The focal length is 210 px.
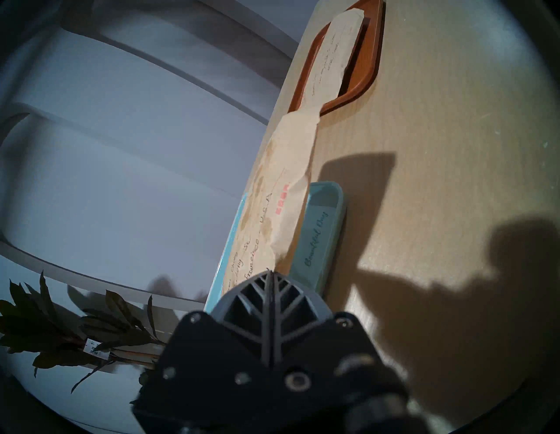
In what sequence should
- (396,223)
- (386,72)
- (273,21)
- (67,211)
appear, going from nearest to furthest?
(396,223) < (386,72) < (67,211) < (273,21)

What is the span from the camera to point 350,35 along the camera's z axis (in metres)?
0.26

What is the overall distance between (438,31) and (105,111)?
4.586 ft

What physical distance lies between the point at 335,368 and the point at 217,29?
2044 millimetres

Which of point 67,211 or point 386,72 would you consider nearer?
point 386,72

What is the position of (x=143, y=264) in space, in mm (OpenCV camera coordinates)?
(-832, 302, 1255)

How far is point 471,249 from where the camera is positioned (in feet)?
0.35

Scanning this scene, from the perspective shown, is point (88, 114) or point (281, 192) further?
point (88, 114)

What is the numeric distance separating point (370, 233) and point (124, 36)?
188.3cm

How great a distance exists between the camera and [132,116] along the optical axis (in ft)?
3.42

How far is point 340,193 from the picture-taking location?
0.19m

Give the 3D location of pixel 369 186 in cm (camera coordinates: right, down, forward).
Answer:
(8.3, -2.6, 18.6)

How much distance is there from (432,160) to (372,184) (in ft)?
0.17

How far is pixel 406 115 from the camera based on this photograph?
175mm

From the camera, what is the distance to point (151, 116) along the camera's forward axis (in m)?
1.09

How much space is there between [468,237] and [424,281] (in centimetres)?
3.8

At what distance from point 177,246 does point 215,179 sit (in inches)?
20.04

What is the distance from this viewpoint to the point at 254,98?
1.59 meters

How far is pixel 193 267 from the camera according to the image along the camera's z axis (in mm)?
1412

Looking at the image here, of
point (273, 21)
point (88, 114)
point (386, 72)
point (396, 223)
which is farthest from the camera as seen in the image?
point (273, 21)

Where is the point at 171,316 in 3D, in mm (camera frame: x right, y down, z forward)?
(-615, 592, 1173)

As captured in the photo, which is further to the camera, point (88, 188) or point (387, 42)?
point (88, 188)

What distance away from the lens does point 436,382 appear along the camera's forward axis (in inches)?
3.69
